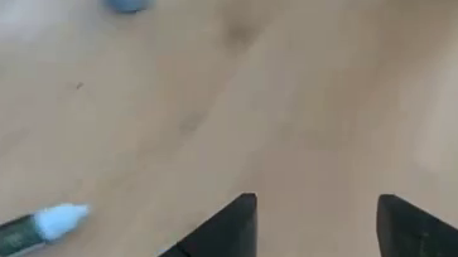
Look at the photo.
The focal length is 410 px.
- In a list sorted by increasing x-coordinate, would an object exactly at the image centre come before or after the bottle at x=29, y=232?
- after
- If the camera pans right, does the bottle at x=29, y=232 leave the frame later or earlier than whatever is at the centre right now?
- earlier
